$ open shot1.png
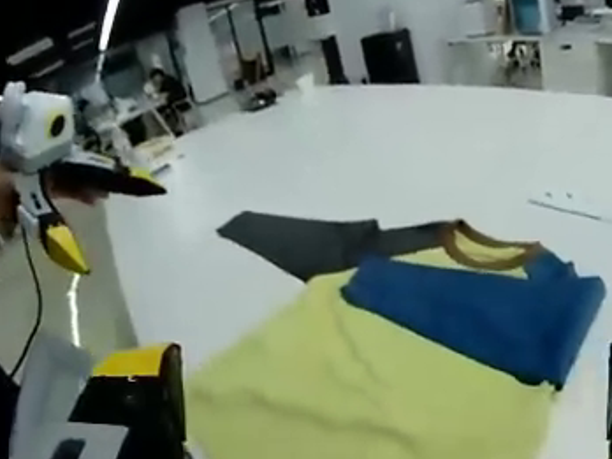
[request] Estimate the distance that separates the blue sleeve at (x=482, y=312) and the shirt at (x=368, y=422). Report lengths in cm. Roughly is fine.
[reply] 17
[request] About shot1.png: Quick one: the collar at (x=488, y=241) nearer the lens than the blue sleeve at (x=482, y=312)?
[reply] no
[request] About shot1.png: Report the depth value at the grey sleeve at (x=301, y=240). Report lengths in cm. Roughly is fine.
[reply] 62
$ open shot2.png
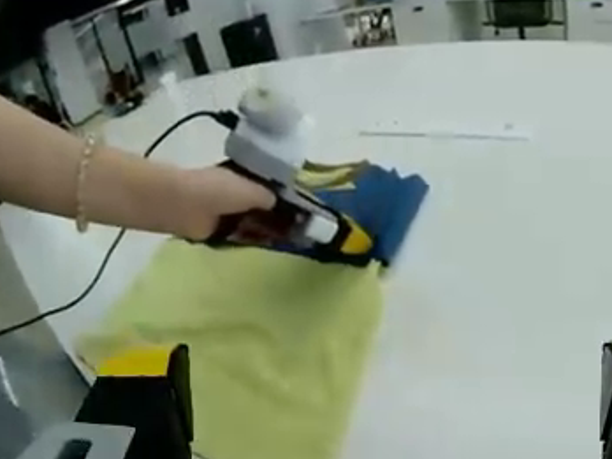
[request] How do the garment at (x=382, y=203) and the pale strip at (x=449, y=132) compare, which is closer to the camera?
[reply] garment
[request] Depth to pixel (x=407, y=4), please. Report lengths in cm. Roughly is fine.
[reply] 207
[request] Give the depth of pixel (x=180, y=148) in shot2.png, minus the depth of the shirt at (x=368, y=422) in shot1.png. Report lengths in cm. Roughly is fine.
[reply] 58
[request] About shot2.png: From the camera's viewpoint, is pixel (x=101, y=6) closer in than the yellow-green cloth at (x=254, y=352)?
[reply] no
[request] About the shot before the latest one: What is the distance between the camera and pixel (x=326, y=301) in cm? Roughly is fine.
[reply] 47
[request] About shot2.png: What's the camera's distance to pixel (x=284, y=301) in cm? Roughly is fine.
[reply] 38
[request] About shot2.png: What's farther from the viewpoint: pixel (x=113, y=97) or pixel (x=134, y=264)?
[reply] pixel (x=113, y=97)
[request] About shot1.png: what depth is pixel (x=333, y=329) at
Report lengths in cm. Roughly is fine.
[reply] 43
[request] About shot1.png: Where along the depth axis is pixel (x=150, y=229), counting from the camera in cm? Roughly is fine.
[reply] 87
